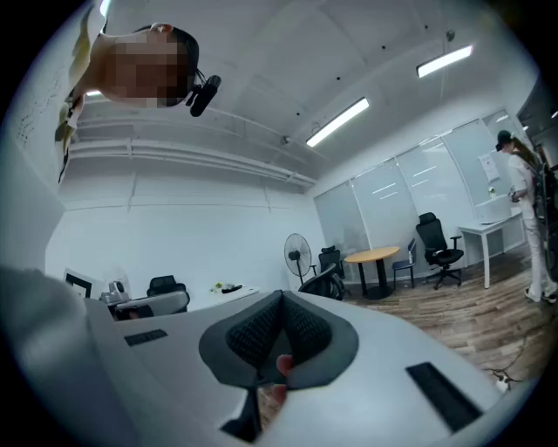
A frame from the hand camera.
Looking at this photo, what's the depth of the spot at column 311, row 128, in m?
3.013 meters

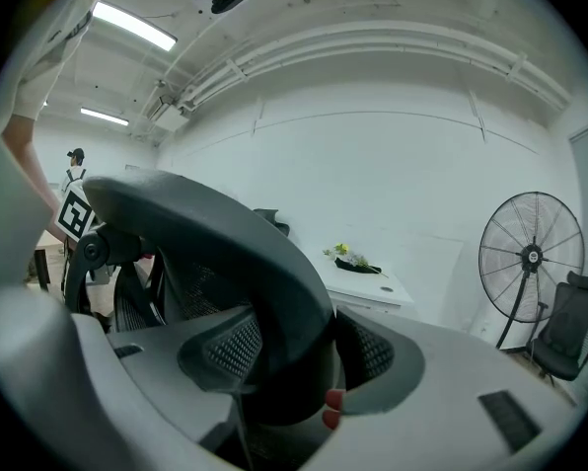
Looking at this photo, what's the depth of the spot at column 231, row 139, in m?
2.047 meters

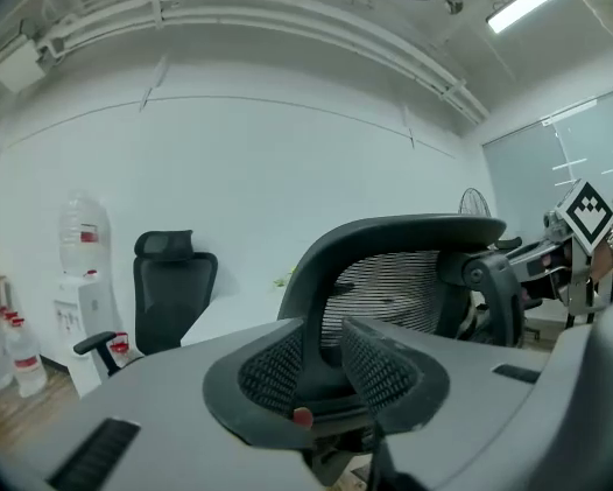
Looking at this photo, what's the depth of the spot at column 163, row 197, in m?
1.044 meters

